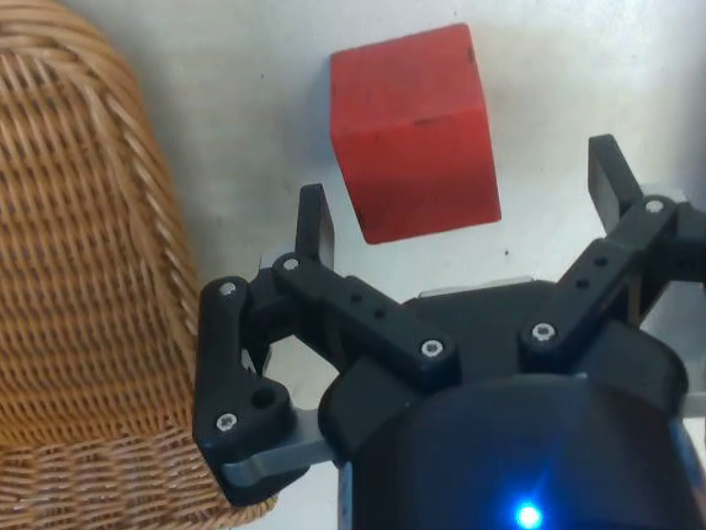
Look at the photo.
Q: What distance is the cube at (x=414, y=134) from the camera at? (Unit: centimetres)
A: 23.5 centimeters.
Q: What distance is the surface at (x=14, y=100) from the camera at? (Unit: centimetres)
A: 26.6 centimeters.
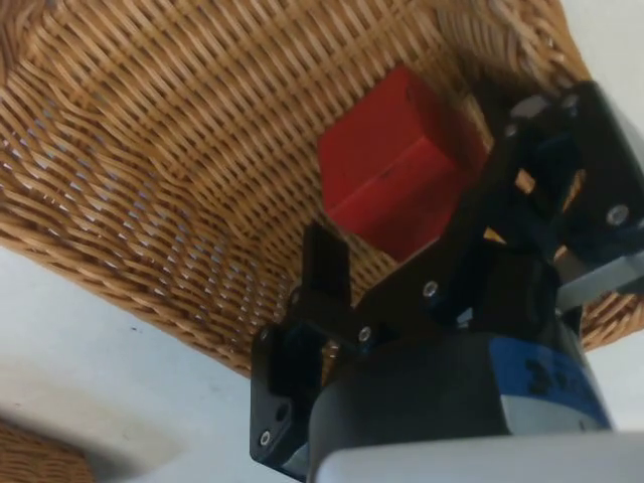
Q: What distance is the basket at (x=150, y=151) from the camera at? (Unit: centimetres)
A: 26.7 centimeters.
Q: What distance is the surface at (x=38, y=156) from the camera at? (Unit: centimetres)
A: 23.4 centimeters.
